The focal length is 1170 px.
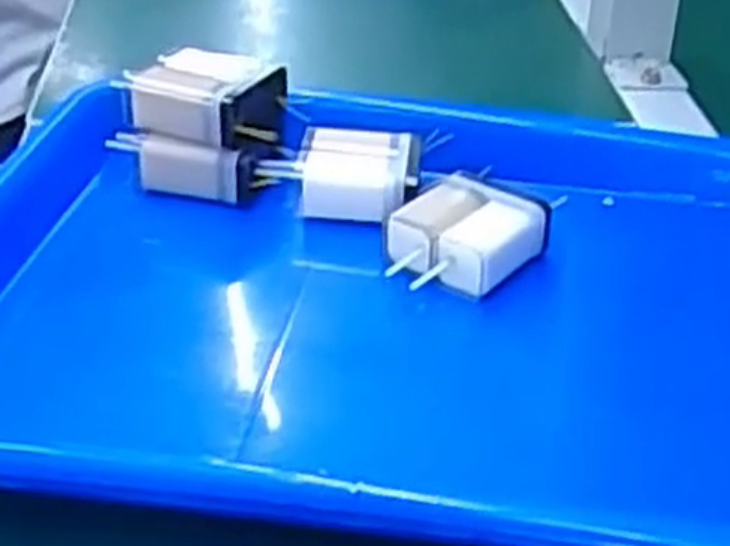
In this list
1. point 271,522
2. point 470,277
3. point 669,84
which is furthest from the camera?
point 669,84

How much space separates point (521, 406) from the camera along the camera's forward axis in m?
0.591

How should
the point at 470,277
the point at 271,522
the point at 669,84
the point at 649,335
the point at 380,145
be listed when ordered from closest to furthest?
the point at 271,522, the point at 470,277, the point at 380,145, the point at 649,335, the point at 669,84

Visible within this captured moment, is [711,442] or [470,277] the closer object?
[470,277]

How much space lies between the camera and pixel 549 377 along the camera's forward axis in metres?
0.571

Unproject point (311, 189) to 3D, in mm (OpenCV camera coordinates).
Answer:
(-21, -33, 469)

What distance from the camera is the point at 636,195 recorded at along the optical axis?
50.1cm

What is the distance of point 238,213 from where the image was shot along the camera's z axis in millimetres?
488

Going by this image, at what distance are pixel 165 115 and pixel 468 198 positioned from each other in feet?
0.424

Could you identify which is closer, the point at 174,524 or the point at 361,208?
the point at 174,524

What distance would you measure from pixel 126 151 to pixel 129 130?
0.40 inches

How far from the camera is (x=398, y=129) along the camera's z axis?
1.647ft

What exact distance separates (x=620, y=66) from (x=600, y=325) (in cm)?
17.5

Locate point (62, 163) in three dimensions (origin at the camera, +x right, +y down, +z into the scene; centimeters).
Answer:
(-12.9, -4.7, 51.9)

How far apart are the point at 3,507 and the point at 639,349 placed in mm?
306

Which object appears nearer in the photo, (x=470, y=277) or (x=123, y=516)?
(x=123, y=516)

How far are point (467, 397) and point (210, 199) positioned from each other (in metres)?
0.183

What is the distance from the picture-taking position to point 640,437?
574 millimetres

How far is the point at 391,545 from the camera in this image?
0.345 m

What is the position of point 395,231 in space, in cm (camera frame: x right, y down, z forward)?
(1.2, -1.6, 44.2)

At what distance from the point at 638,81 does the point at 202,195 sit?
0.898 feet

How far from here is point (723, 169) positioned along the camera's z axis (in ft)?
1.603

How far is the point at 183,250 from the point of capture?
1.627 feet
